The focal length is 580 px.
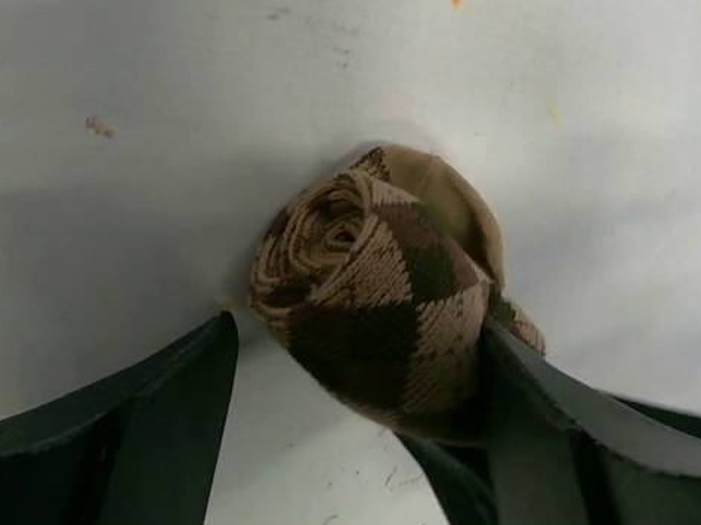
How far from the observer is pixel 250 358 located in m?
0.17

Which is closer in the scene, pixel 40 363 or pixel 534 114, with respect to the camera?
pixel 40 363

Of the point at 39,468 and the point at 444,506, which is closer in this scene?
the point at 39,468

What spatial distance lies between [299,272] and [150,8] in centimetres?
6.4

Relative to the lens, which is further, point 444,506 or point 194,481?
point 444,506

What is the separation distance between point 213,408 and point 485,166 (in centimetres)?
12.5

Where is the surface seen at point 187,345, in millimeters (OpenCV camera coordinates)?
(-34, 17, 122)

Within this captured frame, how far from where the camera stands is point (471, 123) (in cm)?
19.0

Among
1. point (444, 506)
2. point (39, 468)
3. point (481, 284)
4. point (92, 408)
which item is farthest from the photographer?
point (444, 506)

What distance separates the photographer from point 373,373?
12.8cm

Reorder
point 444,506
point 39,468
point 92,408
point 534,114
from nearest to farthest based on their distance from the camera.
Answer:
1. point 39,468
2. point 92,408
3. point 444,506
4. point 534,114

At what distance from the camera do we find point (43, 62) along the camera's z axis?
0.363ft

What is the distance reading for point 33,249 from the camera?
0.397 ft

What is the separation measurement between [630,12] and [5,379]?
246mm

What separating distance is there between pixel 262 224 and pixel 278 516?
0.352ft

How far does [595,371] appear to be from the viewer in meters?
0.33

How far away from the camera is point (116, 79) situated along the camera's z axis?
119 millimetres

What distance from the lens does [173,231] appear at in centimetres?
13.9

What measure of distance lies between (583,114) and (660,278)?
16.5cm

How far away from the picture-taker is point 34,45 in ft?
0.36

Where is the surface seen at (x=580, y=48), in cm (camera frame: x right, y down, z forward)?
(8.6, -8.1, 21.3)

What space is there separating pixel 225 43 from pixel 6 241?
6.2cm

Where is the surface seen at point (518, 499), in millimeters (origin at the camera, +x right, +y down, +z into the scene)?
(31, 44, 107)
